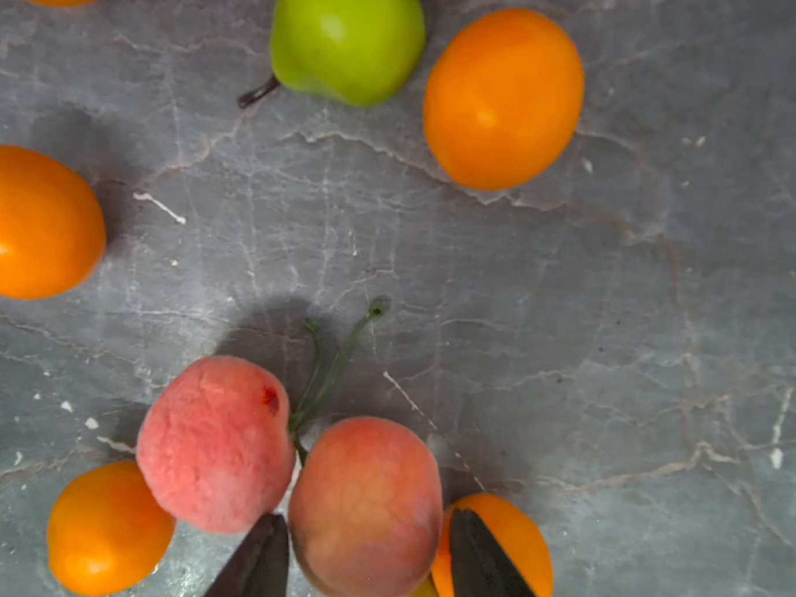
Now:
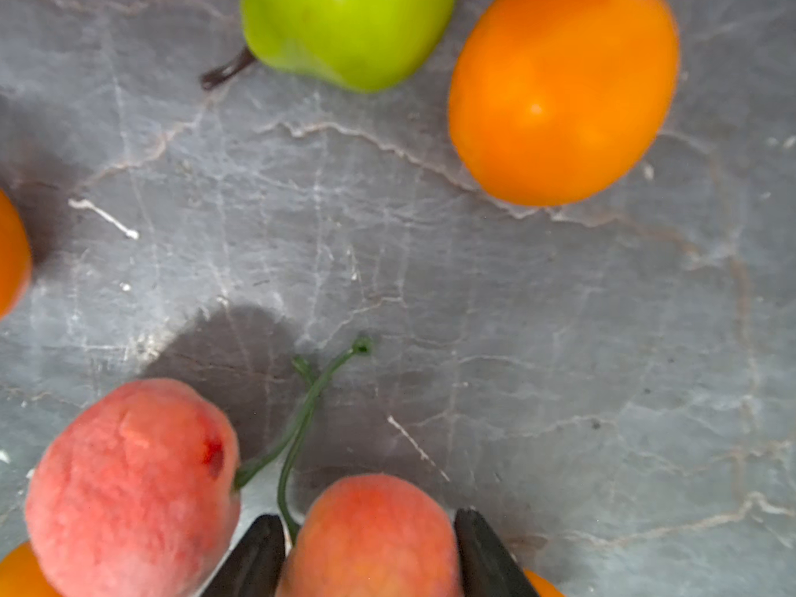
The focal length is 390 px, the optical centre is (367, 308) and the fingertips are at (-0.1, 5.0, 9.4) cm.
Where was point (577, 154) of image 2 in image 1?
[513, 147]
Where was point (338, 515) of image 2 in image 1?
[339, 437]
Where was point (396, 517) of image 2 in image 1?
[384, 438]
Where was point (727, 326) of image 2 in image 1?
[664, 292]
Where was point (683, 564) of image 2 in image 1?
[645, 509]
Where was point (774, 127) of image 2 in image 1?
[686, 129]
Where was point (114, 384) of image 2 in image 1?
[162, 344]
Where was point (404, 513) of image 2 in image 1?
[390, 436]
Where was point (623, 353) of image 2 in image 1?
[578, 316]
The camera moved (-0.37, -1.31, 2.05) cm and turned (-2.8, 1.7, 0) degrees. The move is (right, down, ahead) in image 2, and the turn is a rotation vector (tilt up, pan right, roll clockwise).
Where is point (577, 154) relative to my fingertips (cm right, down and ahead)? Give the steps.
Same point in image 1: (513, 147)
Lens distortion: small
With the camera's turn undone = (513, 147) rotated by (2.8, -1.7, 0) degrees = (503, 126)
Disparity in x = 503 - 577 = -74 px
Pixels from centre = 503 - 367 = 136 px
Depth = (focal length * move right - pixels from centre * move ahead) / disparity = (390 * (-0.37) - 136 * 2.05) / (-74) = (-144.3 - 278.8) / (-74) = -423.1 / (-74) = 5.7 cm
Right of the camera ~ 3.1 cm
Down from the camera ~ -2.1 cm
From the fingertips = (right, down, depth) - fingertips = (3.1, -2.1, 5.7) - (-0.1, 5.0, 9.4) = (3.2, -7.1, -3.7) cm
Between the fingers? no
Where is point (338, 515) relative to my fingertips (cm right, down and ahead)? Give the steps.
Same point in image 1: (339, 437)
Lens distortion: small
With the camera's turn undone = (339, 437) rotated by (2.8, -1.7, 0) degrees = (328, 416)
Disparity in y = 416 - 515 = -99 px
Pixels from centre = 416 - 308 = 108 px
Depth = (focal length * move down - pixels from centre * move ahead) / disparity = (390 * (-1.31) - 108 * 2.05) / (-99) = (-510.9 - 221.4) / (-99) = -732.3 / (-99) = 7.4 cm
Right of the camera ~ -0.5 cm
Down from the camera ~ 3.7 cm
From the fingertips = (right, down, depth) - fingertips = (-0.5, 3.7, 7.4) - (-0.1, 5.0, 9.4) = (-0.4, -1.3, -2.0) cm
Between the fingers? no
